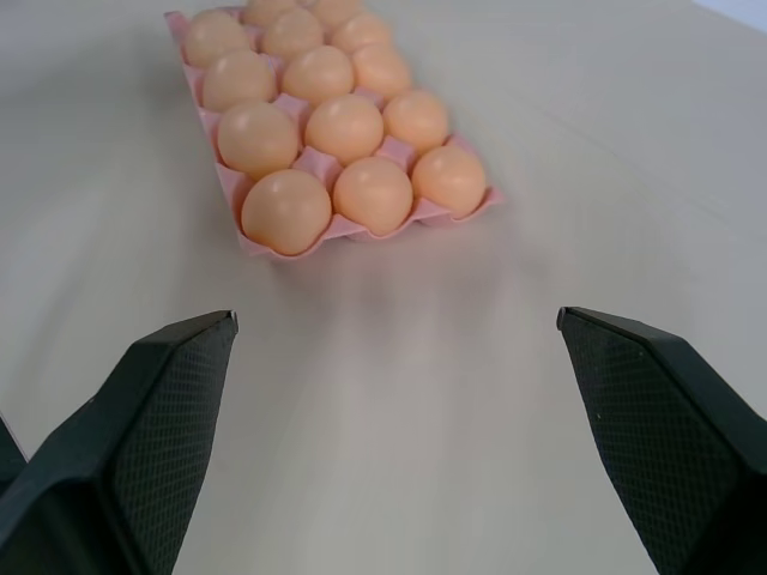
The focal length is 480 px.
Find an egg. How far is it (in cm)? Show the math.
Position in the image: (285, 215)
Opposite edges: (250, 192), (325, 229)
Span in pixels = √((325 - 250)² + (229 - 192)²) = 84 px
Real span ≈ 3.6 cm
Distance = focal length · real span / span in pixels = 480 · 3.6 / 84 = 20.6 cm
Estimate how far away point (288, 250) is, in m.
0.208
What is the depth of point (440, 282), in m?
0.238
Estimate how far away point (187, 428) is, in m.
0.074
